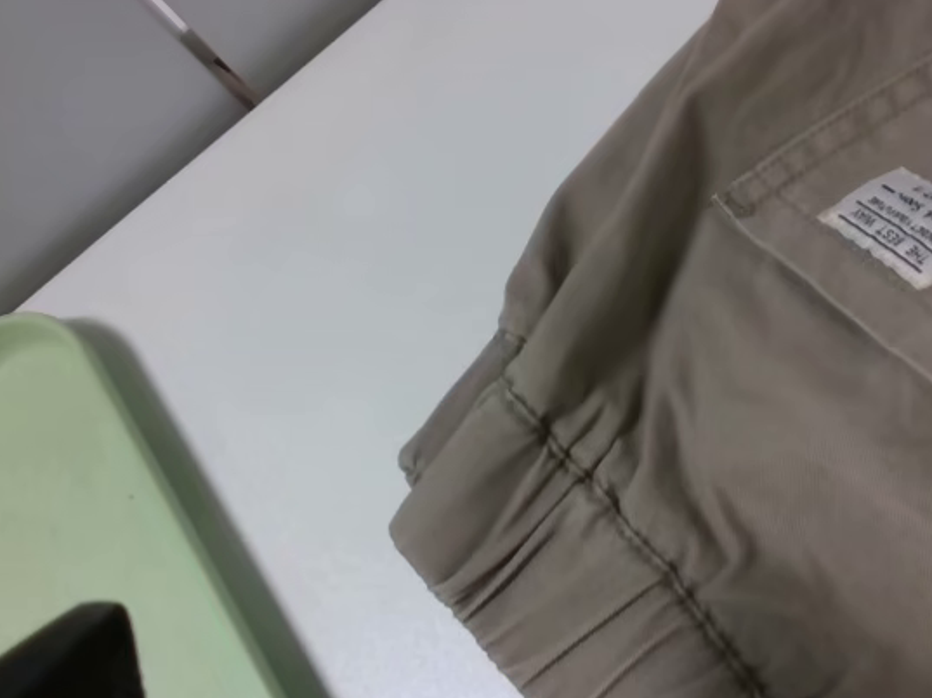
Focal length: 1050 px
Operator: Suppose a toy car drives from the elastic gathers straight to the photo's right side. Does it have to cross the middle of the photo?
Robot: No
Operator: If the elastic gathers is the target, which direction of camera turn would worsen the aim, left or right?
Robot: Left
